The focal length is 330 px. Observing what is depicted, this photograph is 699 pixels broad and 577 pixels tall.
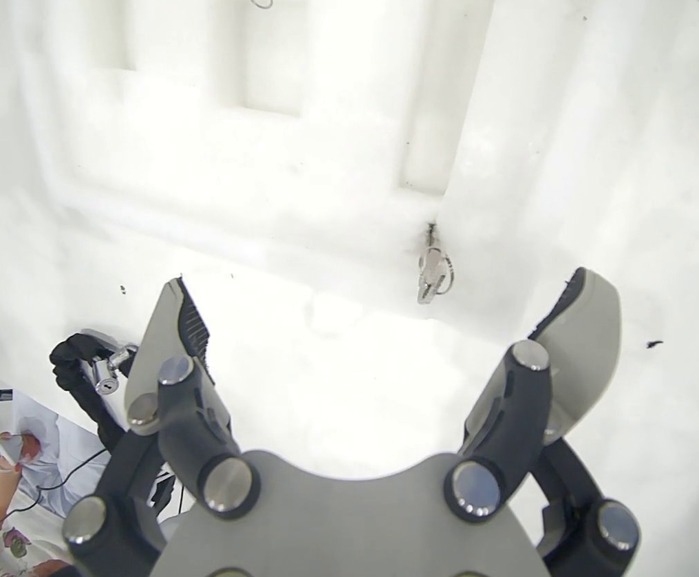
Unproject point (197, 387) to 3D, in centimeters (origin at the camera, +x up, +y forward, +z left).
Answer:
(-2.5, 8.5, 3.8)

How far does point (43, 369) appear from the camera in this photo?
0.466 m

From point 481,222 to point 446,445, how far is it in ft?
0.632

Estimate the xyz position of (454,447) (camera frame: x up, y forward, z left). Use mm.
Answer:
(-122, 254, -79)

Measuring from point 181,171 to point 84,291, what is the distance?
24.7 centimetres

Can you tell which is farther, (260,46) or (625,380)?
(625,380)

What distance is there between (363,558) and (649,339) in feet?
0.640

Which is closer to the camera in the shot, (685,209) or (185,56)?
(685,209)

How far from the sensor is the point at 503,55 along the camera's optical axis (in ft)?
0.351

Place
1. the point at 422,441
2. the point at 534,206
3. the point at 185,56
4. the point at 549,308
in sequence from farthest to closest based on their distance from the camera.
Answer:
1. the point at 422,441
2. the point at 549,308
3. the point at 185,56
4. the point at 534,206

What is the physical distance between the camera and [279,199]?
0.167 meters

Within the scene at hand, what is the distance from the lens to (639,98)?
11.9cm

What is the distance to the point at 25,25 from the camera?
16.8 centimetres

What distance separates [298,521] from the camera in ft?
0.188

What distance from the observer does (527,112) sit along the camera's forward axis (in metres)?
0.112

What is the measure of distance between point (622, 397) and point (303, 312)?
0.695 feet

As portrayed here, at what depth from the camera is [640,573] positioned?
0.247 metres
